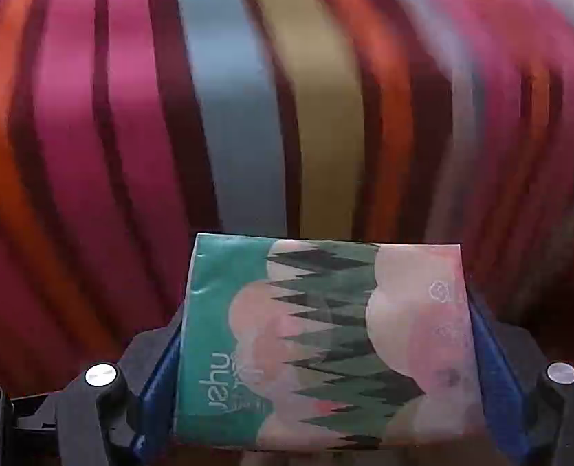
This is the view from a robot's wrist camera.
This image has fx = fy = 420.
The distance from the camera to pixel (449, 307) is 93 mm.
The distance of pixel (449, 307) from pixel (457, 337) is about 8 mm.
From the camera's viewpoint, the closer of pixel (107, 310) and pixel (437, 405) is pixel (437, 405).
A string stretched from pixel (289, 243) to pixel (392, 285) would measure 26 mm.
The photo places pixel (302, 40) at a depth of 177 mm.
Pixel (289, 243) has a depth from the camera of 101 mm.
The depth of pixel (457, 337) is 90 mm.
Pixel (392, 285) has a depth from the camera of 96 mm.
